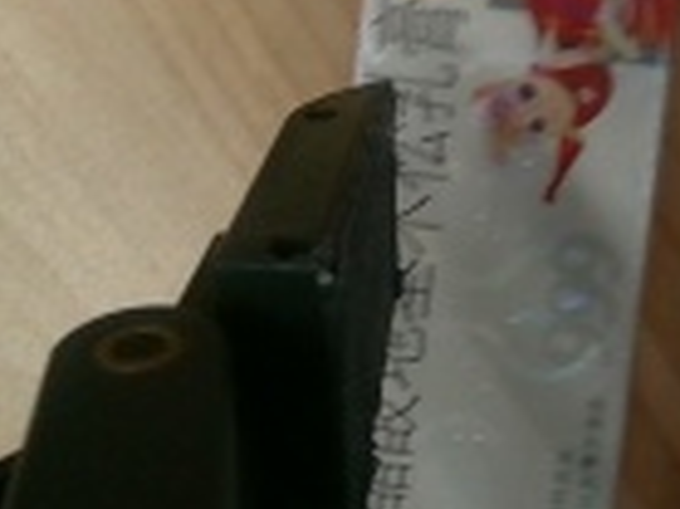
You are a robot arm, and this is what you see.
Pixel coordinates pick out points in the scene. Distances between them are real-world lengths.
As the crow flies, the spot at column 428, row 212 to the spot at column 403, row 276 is 0.8 centimeters.
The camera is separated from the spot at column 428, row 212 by 13.2 centimeters.
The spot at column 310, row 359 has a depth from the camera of 7.7 centimeters.
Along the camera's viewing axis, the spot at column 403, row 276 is 13.3 centimeters out.
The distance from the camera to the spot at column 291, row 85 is 15.5 centimeters.
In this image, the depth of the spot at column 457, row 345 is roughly 13.4 centimeters.
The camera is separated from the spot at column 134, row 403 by 6.9 centimeters.
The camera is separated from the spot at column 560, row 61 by 12.8 centimeters.
